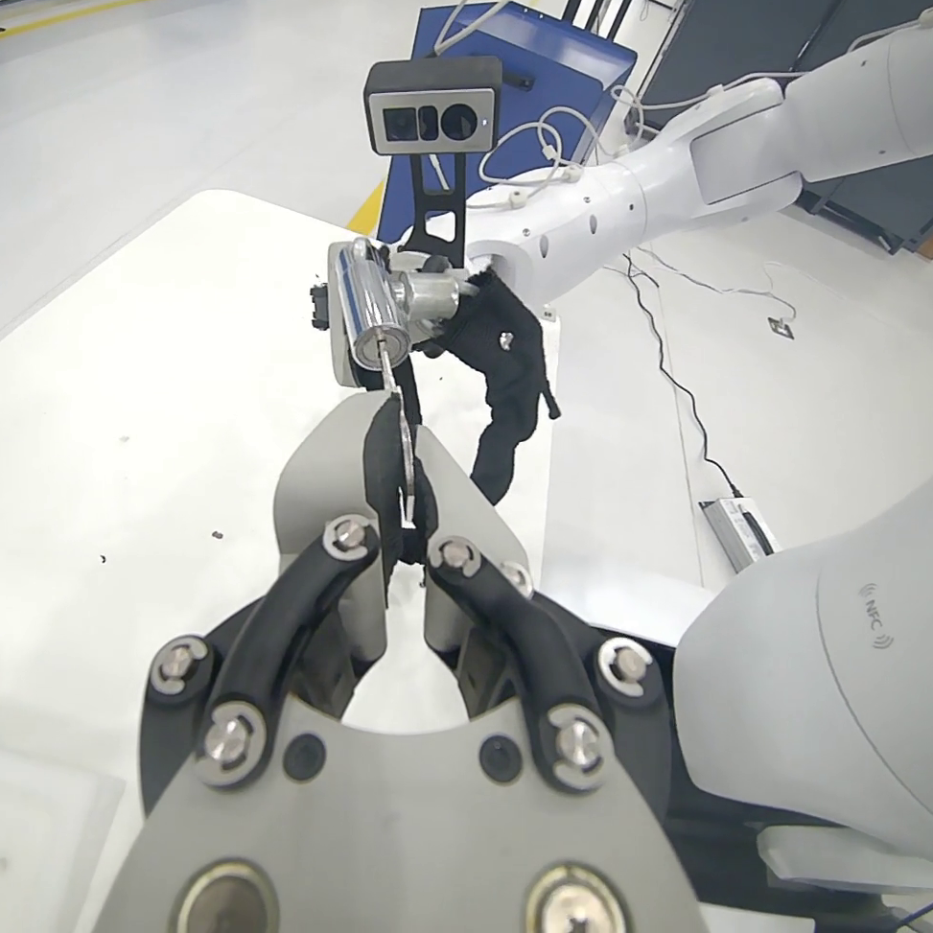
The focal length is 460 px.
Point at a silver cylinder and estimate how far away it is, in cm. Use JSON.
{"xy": [373, 319], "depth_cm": 14.7}
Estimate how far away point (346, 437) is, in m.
0.114
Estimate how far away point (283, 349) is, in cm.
53.8
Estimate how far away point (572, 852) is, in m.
0.050
